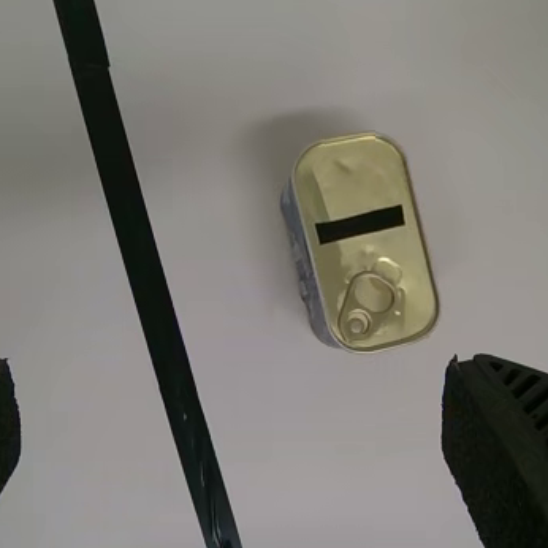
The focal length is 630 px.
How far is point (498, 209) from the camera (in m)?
0.353
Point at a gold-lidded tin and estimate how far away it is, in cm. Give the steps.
Location: (368, 249)
Edges: (331, 139), (381, 348)
Span in the image = √((381 − 331)² + (348 − 139)²) = 215 px
Physical span ≈ 10.0 cm
Distance = focal length × physical span ÷ span in the image = 630 × 10.0 ÷ 215 = 29.3 cm
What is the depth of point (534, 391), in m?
0.099
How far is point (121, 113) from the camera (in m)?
0.319
